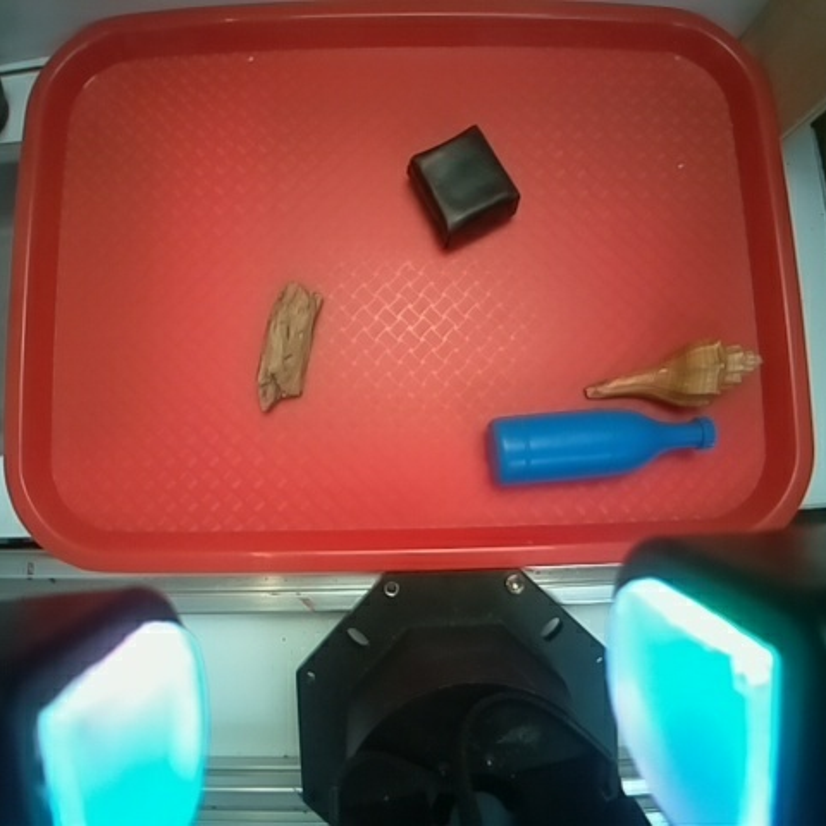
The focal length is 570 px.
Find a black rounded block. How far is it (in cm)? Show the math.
Position in the image: (467, 183)
Edge pixels: (442, 145), (486, 229)
Size in the image = √((486 − 442)² + (229 − 145)²) = 95 px
Physical size ≈ 4.6 cm
Distance from the camera = focal length × physical size / size in the image = 570 × 4.6 / 95 = 27.6 cm
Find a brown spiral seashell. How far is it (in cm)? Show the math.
Position in the image: (680, 372)
Edge pixels: (667, 361), (686, 407)
Size in the image = √((686 − 667)² + (407 − 361)²) = 50 px
Physical size ≈ 2.5 cm
Distance from the camera = focal length × physical size / size in the image = 570 × 2.5 / 50 = 28.5 cm
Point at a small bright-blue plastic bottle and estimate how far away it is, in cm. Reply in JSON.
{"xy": [592, 449], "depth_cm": 26.6}
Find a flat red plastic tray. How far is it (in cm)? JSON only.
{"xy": [403, 534], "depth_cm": 28.0}
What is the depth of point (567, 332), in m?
0.293
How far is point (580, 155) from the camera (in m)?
0.300
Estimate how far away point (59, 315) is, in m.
0.288
